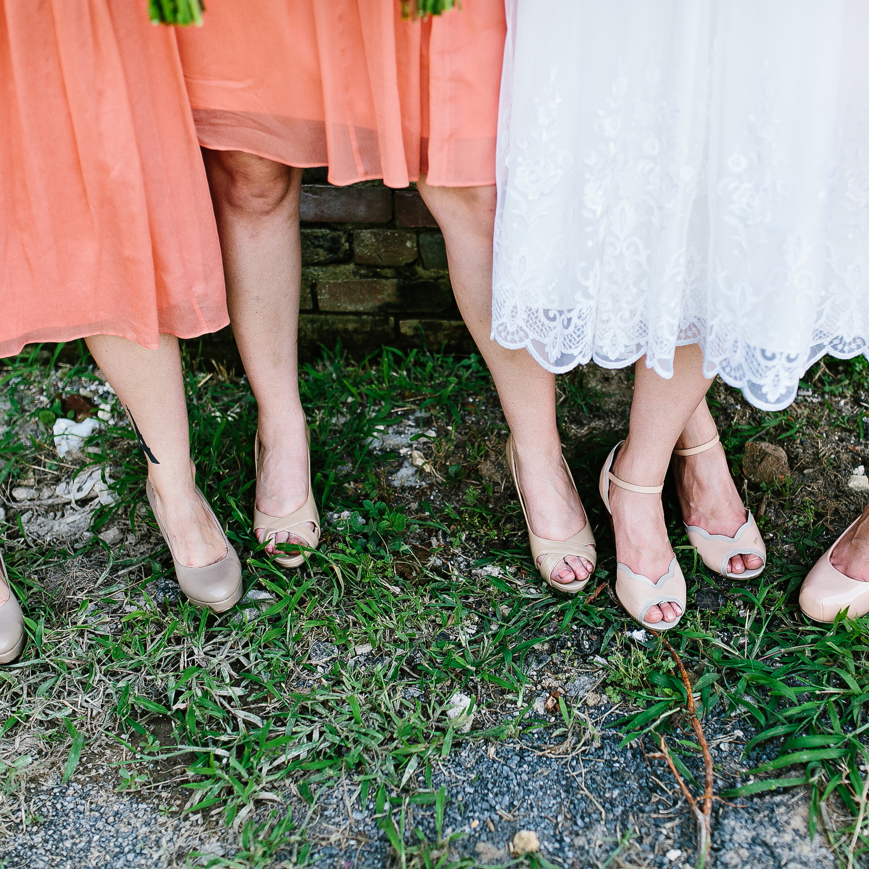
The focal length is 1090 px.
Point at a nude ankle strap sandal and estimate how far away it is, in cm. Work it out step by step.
Location: (637, 583)
Edges: (611, 451), (663, 631)
Size in the image = √((663 − 611)² + (631 − 451)²) = 187 px
Physical size ≈ 21.8 cm
Distance = focal length × physical size / size in the image = 1090 × 21.8 / 187 = 127.1 cm
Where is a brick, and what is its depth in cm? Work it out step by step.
Location: (343, 332)
Edges: (298, 334), (394, 331)
Size in the image = √((394 − 298)² + (334 − 331)²) = 96 px
Physical size ≈ 15.3 cm
Distance = focal length × physical size / size in the image = 1090 × 15.3 / 96 = 173.7 cm
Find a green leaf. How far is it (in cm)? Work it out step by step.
Location: (801, 758)
Edges: (750, 770), (849, 749)
Size in the image = √((849 − 750)² + (770 − 749)²) = 101 px
Physical size ≈ 10.3 cm
Distance = focal length × physical size / size in the image = 1090 × 10.3 / 101 = 111.2 cm
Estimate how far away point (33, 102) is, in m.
1.018
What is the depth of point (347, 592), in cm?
132.5
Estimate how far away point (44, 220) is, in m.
1.060
